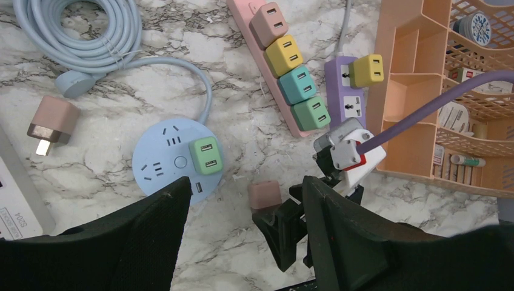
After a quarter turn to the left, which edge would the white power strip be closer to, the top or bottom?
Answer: bottom
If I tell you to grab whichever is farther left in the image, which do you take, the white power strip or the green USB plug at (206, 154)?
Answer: the white power strip
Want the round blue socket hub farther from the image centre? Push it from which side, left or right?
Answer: right
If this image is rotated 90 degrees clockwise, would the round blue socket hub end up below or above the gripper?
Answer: above
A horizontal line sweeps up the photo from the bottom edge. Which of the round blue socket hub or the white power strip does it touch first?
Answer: the white power strip
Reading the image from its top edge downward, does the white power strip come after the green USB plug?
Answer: yes
